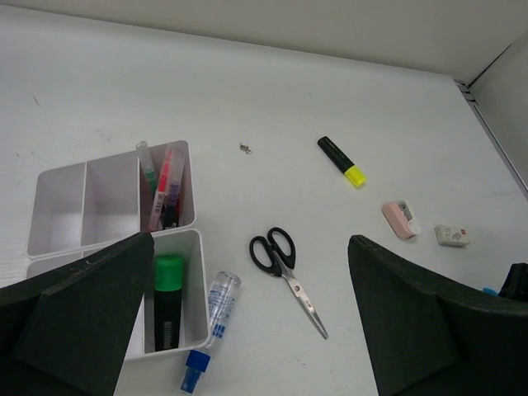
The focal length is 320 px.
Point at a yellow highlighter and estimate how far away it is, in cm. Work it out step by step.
Position in the image: (341, 161)
Endpoints: (319, 139), (363, 183)
Span in the image = sqrt((363 - 319)^2 + (183 - 139)^2) = 62 px
Actual span ≈ 10.6 cm
Depth = focal length * actual span / span in the image = 320 * 10.6 / 62 = 54.7 cm
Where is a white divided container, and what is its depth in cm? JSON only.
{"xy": [184, 242], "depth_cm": 29.5}
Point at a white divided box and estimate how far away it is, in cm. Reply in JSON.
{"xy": [92, 204], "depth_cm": 35.4}
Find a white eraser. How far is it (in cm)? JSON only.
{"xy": [450, 235], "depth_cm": 53.6}
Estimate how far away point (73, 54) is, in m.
0.493
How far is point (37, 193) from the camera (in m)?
0.317
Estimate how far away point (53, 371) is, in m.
0.079
